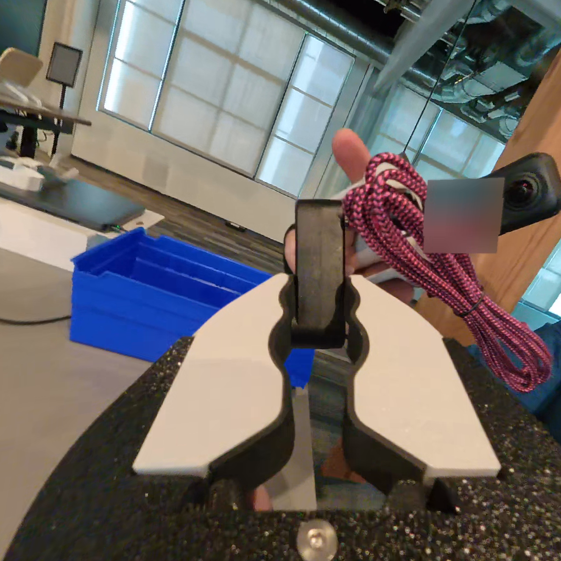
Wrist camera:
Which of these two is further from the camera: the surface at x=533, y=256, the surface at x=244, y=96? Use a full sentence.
Looking at the surface at x=533, y=256 and the surface at x=244, y=96, the one further back is the surface at x=244, y=96.
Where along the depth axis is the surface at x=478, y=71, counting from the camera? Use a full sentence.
The surface at x=478, y=71 sits 3.20 m from the camera.
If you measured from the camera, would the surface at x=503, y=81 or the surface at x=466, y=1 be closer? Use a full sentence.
In this photo, of the surface at x=503, y=81 and the surface at x=466, y=1, the one closer to the camera is the surface at x=466, y=1.
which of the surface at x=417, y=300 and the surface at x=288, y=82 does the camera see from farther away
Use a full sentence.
Out of the surface at x=417, y=300 and the surface at x=288, y=82, the one further from the camera is the surface at x=288, y=82.
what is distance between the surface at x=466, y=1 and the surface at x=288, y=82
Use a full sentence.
Between the surface at x=466, y=1 and the surface at x=288, y=82, the distance is 3.16 m.
